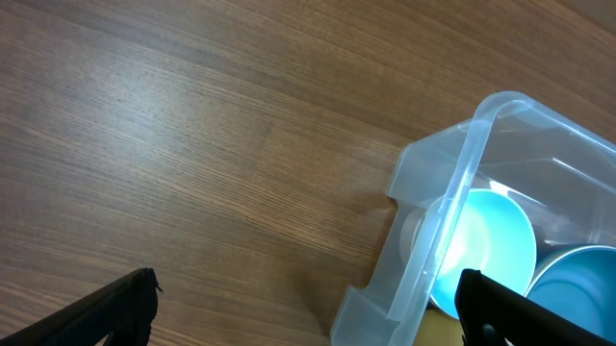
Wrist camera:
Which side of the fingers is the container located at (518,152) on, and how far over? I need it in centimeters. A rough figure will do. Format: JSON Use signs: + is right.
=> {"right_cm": 19}
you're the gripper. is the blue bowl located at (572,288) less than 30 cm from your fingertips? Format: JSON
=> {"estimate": false}
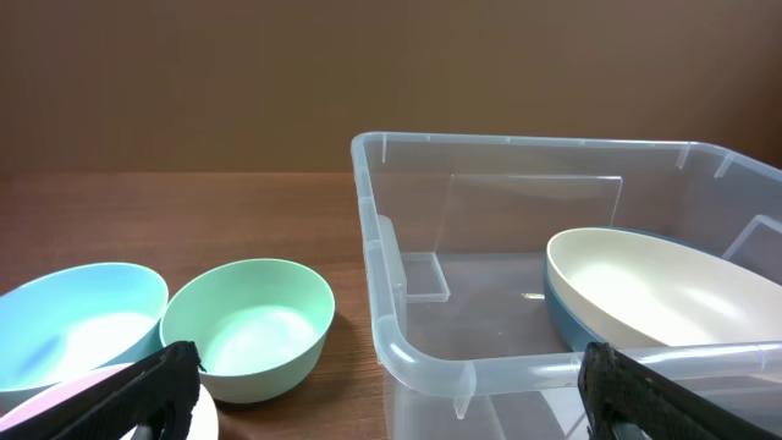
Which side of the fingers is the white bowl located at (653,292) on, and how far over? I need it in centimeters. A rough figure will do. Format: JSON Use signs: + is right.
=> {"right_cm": 24}
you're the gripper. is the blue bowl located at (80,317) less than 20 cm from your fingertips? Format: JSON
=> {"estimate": false}
